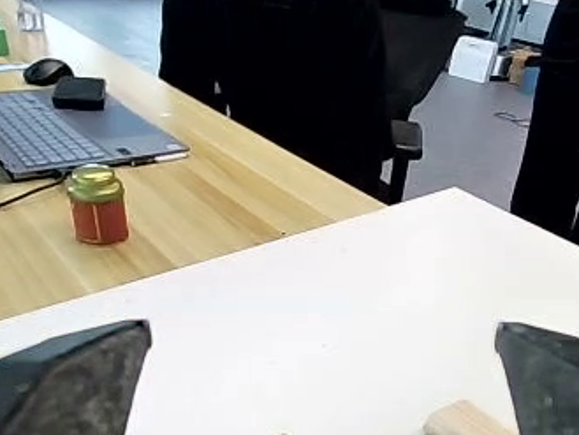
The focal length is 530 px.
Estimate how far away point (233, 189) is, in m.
0.697
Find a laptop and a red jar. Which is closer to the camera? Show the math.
Laptop: at (34, 138), depth ≈ 72.8 cm
Red jar: at (95, 194), depth ≈ 53.5 cm
Comparison: 53.5 < 72.8
Closer to the camera: red jar
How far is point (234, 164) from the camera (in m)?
0.766
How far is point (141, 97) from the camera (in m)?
0.961
